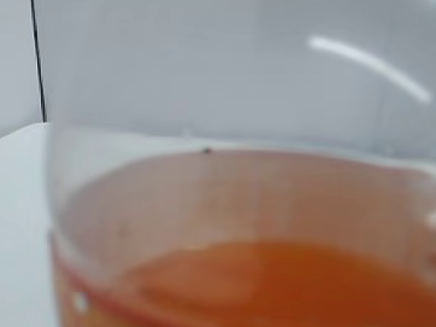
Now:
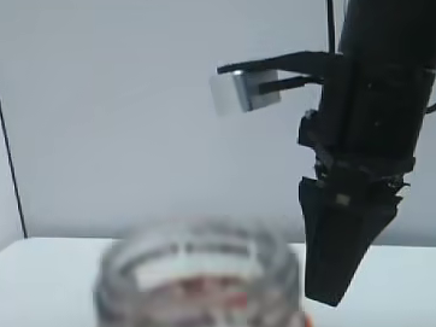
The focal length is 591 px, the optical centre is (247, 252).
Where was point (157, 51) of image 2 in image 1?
out of view
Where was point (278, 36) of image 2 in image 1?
out of view
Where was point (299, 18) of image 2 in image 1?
out of view
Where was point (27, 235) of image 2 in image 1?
[43, 121]
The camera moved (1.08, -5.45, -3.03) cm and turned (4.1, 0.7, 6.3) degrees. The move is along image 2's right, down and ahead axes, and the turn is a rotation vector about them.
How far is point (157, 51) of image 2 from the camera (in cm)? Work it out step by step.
Match in image 1: out of view, so can't triangulate
Depth by eye ≈ 60.6 cm
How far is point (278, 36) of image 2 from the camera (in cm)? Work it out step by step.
Match in image 1: out of view, so can't triangulate
Depth by eye ≈ 58.0 cm
